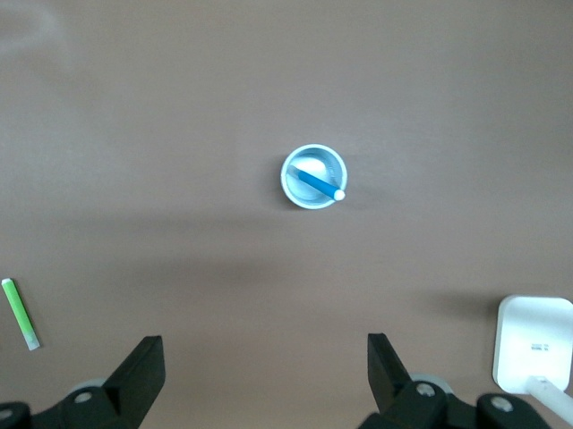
- lens-to-surface at (221, 394) distance: 61.3 centimeters.
- lens-to-surface at (491, 349) distance: 59.2 centimeters.
- lens-to-surface at (425, 272) distance: 58.2 centimeters.
- lens-to-surface at (295, 269) distance: 58.8 centimeters.
- lens-to-surface at (141, 19) distance: 55.7 centimeters.
- lens-to-surface at (334, 406) distance: 61.0 centimeters.
- the surface at (3, 155) camera range: 58.4 centimeters.
- direct distance the surface at (425, 272)–the surface at (221, 394): 41.7 centimeters.
